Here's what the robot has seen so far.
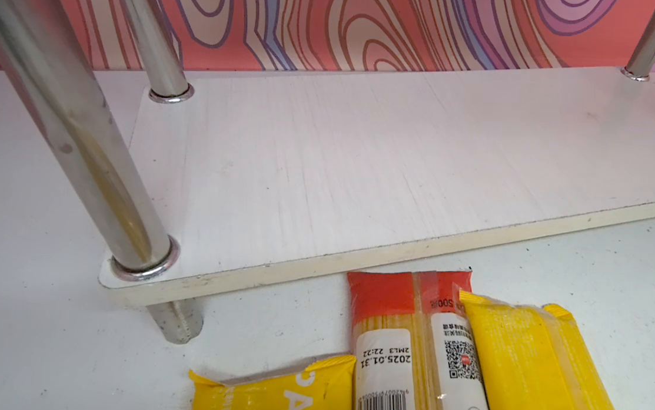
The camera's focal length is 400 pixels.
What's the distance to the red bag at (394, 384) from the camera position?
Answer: 20.5 cm.
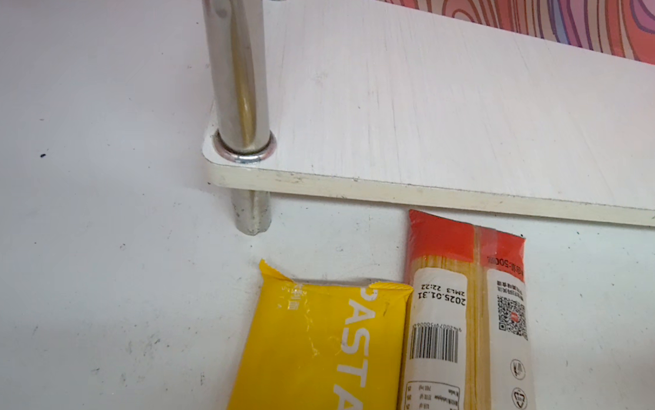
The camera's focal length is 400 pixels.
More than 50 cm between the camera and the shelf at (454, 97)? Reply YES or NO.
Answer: NO.
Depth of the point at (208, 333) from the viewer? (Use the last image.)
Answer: 23.2 cm.
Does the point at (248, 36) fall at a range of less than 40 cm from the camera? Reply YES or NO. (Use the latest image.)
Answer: YES.
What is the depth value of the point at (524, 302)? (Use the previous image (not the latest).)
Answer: 26.8 cm.
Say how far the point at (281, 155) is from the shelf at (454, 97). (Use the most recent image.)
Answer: 13.7 cm.
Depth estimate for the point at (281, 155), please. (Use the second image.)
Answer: 22.8 cm.
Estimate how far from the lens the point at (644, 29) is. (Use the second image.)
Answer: 50.6 cm.
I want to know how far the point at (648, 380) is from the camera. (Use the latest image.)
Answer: 22.6 cm.
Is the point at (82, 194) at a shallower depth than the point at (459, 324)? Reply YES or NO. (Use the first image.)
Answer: YES.
